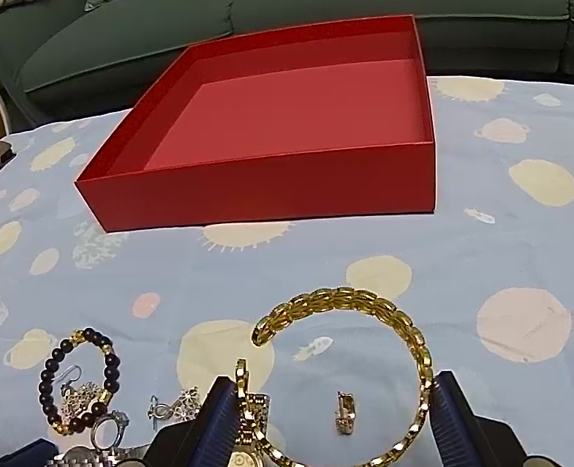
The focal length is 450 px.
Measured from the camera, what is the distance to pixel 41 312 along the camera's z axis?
0.281 m

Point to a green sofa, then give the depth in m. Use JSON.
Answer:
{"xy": [404, 4], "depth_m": 0.771}

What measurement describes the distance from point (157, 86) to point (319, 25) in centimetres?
16.8

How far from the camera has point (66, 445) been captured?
20.0cm

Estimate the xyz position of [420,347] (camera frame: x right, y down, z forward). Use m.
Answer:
(0.040, 0.034, 0.128)

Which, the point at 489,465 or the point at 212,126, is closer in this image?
the point at 489,465

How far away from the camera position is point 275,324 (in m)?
0.139

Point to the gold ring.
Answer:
[347,413]

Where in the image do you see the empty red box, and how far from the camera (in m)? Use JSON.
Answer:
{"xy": [273, 135], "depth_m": 0.365}

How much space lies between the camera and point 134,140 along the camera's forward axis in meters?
0.364

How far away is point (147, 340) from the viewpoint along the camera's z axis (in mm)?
241

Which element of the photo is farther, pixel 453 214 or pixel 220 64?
pixel 220 64

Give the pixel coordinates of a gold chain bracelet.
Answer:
(353,377)

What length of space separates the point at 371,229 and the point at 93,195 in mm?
190

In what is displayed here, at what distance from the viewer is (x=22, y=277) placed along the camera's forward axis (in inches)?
12.52

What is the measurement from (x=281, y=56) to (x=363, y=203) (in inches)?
9.94

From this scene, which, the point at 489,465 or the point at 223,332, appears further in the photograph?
the point at 223,332

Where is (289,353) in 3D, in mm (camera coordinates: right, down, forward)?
(1, 58, 213)

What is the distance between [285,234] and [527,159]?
0.172m

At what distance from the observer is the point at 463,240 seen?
0.780ft

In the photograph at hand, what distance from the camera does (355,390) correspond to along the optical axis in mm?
190
